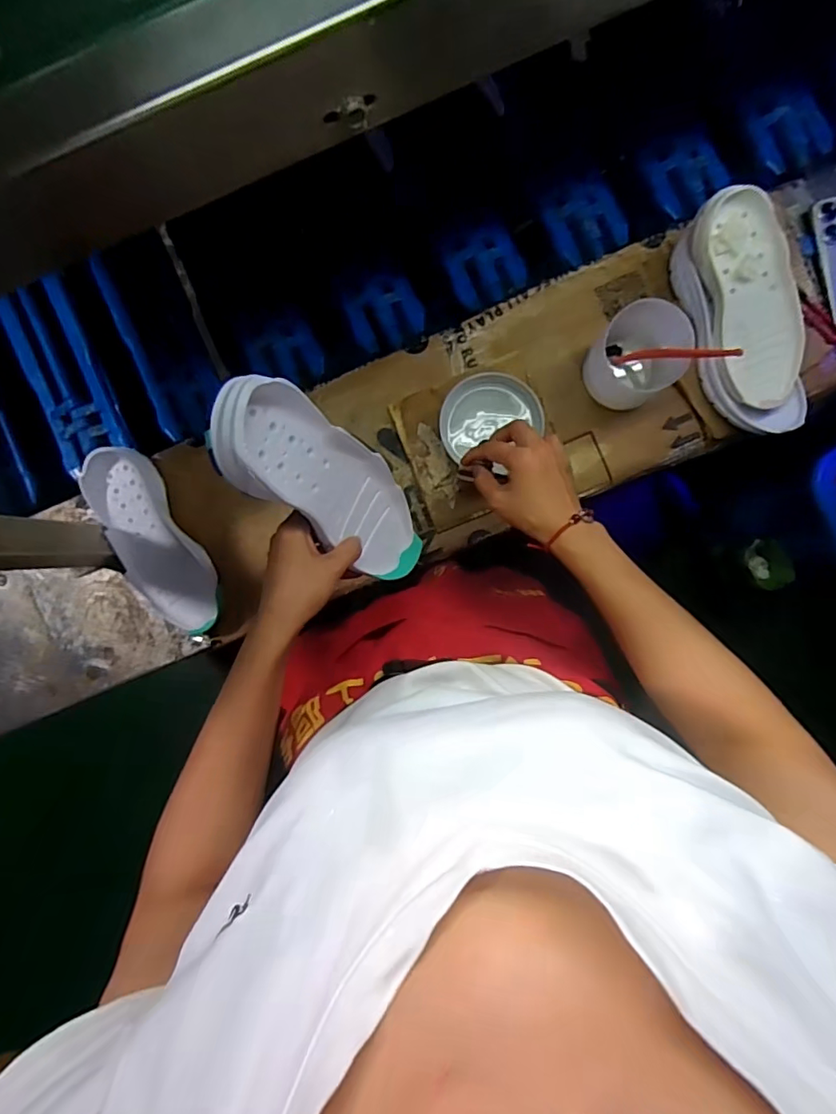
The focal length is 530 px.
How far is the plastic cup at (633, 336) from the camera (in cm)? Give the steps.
Endpoints: (593, 399), (682, 310)
Real size: about 14.1 cm
Apparent size = sqrt((682 - 593)^2 + (399 - 310)^2) = 126 px
Distance = focal length * real size / apparent size = 530 * 14.1 / 126 = 59.3 cm
